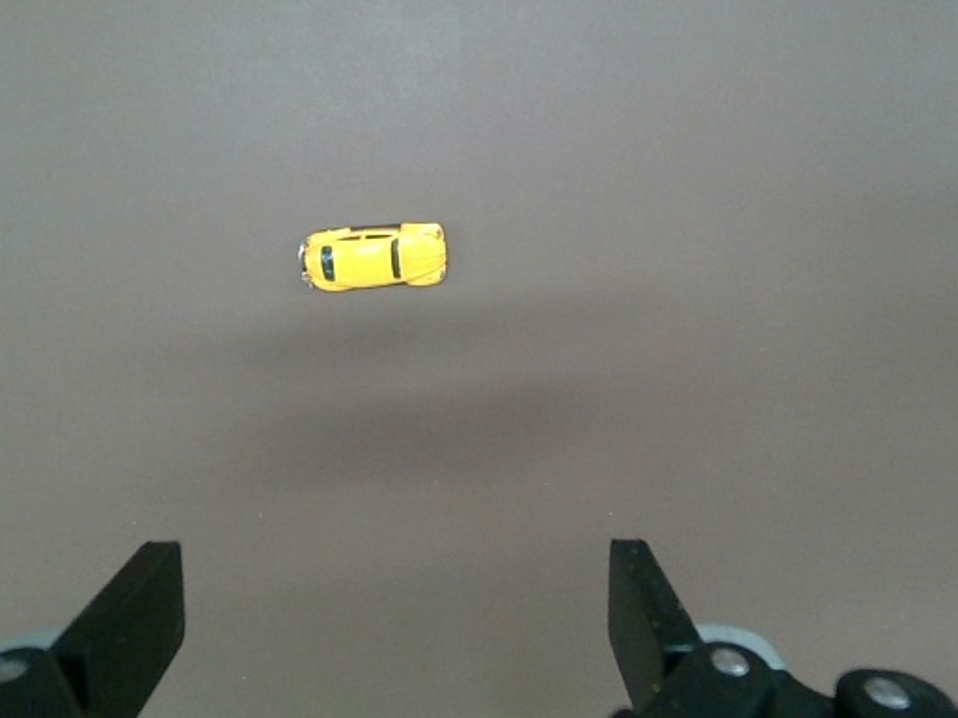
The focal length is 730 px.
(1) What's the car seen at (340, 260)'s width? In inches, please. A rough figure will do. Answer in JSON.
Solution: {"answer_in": 2}
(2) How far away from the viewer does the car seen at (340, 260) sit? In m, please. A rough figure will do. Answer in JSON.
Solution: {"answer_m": 0.53}
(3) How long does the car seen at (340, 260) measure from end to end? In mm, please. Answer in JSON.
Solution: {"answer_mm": 110}
